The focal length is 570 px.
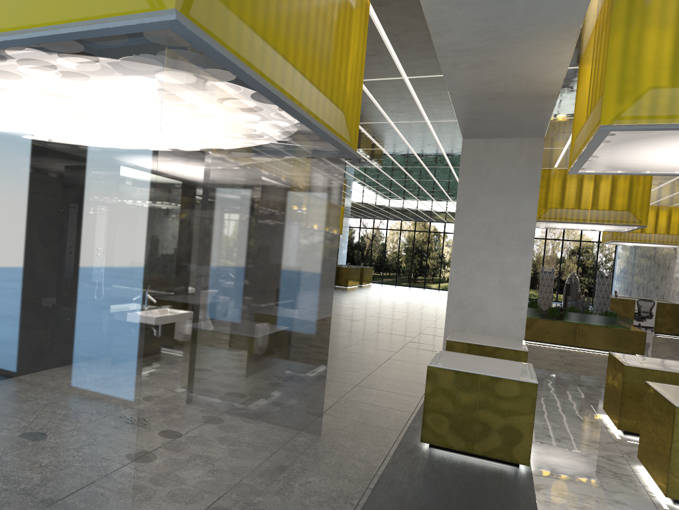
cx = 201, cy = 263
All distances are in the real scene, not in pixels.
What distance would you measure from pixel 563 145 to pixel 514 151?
4.04 metres

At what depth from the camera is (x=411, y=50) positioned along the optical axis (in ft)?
30.1

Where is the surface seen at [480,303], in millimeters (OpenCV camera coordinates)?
(6258, 902, 12727)

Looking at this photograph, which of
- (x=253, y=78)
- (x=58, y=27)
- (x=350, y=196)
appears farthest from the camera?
(x=350, y=196)

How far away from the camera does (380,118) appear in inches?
545

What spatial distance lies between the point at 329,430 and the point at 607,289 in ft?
58.6

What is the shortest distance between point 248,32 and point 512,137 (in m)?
10.3

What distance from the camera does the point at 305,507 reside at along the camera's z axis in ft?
18.4

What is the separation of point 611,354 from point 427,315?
16107mm

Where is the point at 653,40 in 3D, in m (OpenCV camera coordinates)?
(4.78, -2.36, 5.98)

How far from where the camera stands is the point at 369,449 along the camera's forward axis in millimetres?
7447

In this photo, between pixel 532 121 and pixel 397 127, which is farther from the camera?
pixel 397 127

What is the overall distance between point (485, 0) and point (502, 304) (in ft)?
27.2

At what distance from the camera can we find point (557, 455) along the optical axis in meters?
7.86

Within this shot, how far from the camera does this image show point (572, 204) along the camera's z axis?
60.8 ft

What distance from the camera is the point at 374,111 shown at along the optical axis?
43.3 ft

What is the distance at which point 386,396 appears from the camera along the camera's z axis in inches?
409

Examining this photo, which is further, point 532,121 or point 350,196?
point 350,196

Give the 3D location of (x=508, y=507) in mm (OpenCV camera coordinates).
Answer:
(3255, 2591, 6033)

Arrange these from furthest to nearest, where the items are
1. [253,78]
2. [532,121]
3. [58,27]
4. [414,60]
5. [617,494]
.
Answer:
[532,121]
[414,60]
[617,494]
[253,78]
[58,27]

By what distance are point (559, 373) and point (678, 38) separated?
34.3 feet

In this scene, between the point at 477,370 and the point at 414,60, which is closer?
the point at 477,370

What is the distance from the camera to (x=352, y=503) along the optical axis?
581 centimetres
